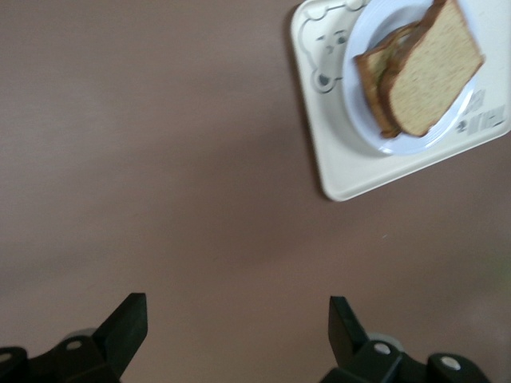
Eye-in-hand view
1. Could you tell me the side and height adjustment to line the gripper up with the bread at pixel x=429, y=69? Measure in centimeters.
21.7 to the right, then 19.4 up
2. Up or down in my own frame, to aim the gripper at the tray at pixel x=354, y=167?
up
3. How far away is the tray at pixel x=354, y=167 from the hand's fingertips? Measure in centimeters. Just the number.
34.0
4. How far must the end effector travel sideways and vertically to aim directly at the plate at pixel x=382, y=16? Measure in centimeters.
16.6 to the right, then 26.7 up
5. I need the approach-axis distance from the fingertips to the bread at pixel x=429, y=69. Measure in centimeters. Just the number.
22.3
